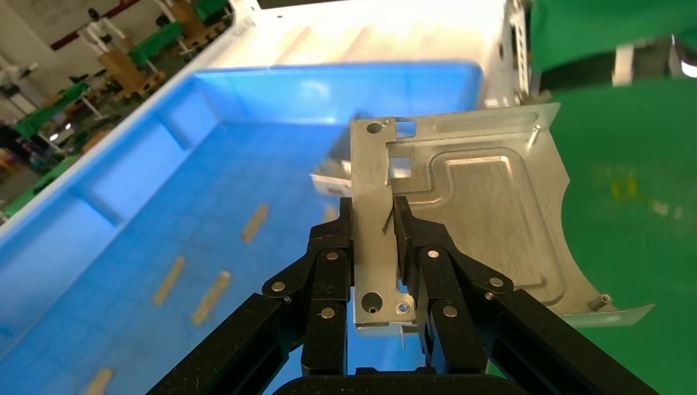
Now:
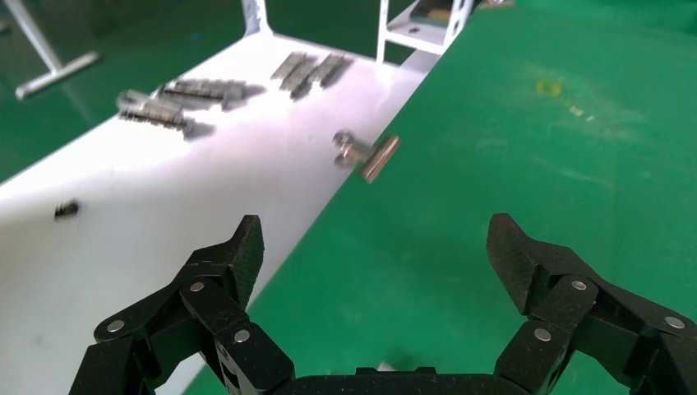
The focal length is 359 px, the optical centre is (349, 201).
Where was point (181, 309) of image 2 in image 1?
on the gripper
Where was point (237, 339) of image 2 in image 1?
on the gripper
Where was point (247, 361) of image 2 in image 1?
on the gripper
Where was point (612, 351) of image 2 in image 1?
on the gripper
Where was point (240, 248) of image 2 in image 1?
on the gripper
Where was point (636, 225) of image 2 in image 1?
out of view
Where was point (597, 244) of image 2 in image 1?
out of view
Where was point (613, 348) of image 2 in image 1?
on the gripper
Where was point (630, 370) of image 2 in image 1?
on the gripper
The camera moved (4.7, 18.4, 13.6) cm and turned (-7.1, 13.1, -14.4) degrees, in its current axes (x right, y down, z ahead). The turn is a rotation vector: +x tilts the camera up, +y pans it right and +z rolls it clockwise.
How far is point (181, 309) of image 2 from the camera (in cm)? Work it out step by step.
Match in image 1: it moves with the camera, so can't triangulate
Estimated depth ≈ 10.4 cm
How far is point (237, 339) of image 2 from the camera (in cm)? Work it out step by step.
Match in image 1: it moves with the camera, so can't triangulate
Estimated depth ≈ 8.7 cm
